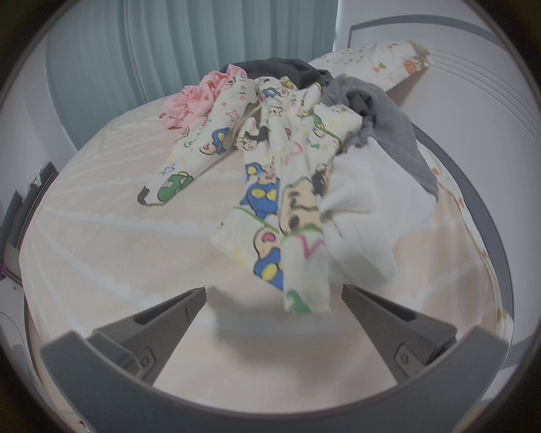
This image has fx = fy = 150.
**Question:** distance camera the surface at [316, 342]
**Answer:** approximately 8.1 cm

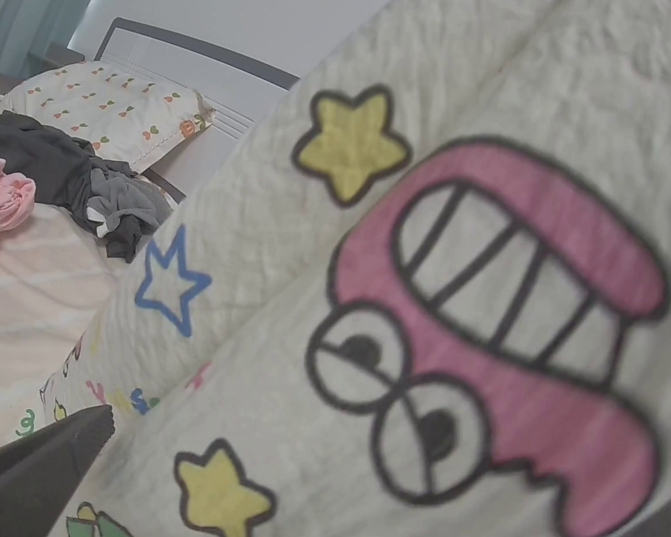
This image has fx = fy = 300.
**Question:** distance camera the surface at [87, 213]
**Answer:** approximately 38.3 cm

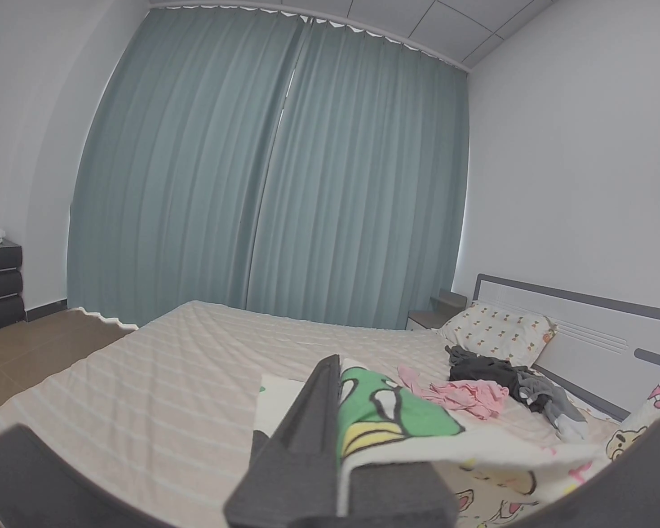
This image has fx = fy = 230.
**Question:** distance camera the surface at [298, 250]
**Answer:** approximately 162.9 cm

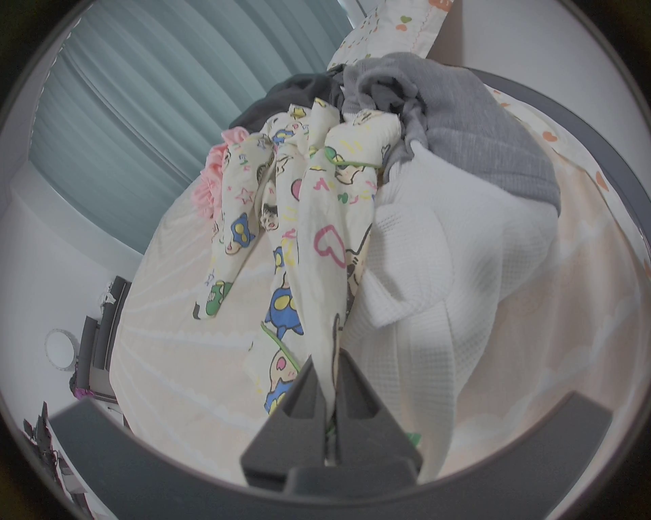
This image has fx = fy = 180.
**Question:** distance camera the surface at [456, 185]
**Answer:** approximately 9.2 cm

